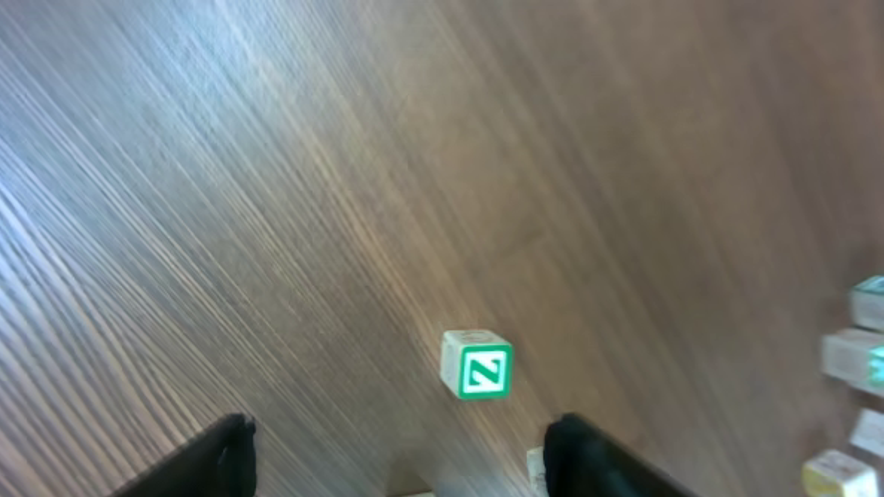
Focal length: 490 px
Tell me if the gripper is on the right or left side of the green-faced wooden cube at pixel x=475, y=350 as shown in the photo.
left

Which sideways direction is away from the pale cube at pixel x=840, y=478 for the gripper, left or right?
left

For moving the pale cube at pixel x=840, y=478 to the green-faced wooden cube at pixel x=475, y=350, state the direction in the image: up or down.
up

